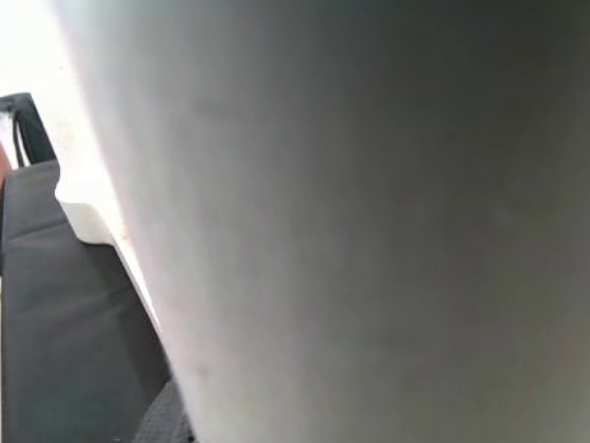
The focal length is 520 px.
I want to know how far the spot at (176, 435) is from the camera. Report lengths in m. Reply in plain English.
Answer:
The camera is 0.067 meters from the spot at (176, 435).
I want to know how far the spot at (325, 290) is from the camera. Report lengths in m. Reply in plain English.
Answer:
The camera is 0.048 meters from the spot at (325, 290).
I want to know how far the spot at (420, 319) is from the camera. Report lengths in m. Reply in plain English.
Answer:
The camera is 0.047 meters from the spot at (420, 319).
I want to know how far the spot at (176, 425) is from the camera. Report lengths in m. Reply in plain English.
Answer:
The camera is 0.068 meters from the spot at (176, 425).
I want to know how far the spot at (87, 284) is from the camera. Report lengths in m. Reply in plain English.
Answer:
The camera is 0.326 meters from the spot at (87, 284).
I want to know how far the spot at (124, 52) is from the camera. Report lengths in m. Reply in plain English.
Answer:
The camera is 0.044 meters from the spot at (124, 52).
